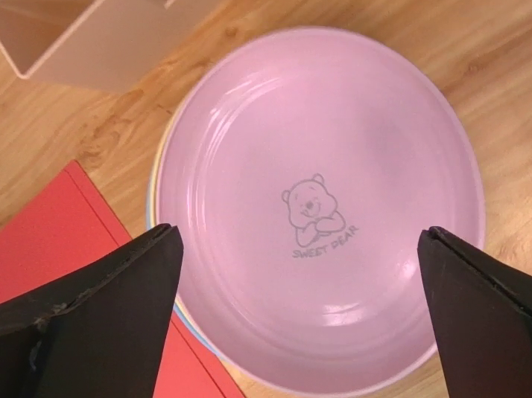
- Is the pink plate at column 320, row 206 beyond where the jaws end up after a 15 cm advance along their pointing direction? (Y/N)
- N
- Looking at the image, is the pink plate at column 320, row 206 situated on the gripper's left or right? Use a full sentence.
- For alignment with the pink plate at column 320, row 206, the direction of travel is right.
